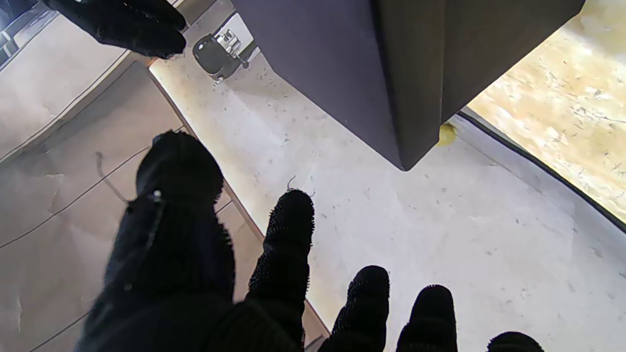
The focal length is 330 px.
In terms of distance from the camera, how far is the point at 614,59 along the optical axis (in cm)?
22.5

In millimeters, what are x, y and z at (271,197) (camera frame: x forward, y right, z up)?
(487, -60, -32)

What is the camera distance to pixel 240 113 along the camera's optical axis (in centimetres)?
60.8

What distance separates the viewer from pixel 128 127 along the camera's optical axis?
0.668m

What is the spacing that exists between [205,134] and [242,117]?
0.238ft

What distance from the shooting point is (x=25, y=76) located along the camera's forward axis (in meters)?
0.774

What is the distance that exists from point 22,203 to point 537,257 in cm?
84.4

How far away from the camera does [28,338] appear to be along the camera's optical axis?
17.94 inches

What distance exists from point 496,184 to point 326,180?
0.737 feet

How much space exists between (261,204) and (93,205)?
0.315m

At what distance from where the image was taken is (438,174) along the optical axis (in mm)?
444

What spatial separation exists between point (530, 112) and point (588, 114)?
62 mm

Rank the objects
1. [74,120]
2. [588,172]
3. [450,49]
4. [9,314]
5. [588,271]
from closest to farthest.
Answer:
[450,49]
[588,172]
[588,271]
[9,314]
[74,120]

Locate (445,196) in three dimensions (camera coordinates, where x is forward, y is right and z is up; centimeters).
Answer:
(42.6, 17.3, -2.7)

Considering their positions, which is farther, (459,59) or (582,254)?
(582,254)

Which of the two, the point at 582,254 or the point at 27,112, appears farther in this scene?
the point at 27,112

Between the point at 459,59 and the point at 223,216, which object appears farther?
the point at 223,216

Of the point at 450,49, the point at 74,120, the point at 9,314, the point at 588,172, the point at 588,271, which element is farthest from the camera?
the point at 74,120

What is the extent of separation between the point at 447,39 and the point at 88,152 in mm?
711

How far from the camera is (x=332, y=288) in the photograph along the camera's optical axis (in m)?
0.397

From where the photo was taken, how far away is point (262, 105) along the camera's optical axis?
1.984ft

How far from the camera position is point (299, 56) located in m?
0.207

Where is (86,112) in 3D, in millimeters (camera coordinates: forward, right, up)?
(727, -483, 135)
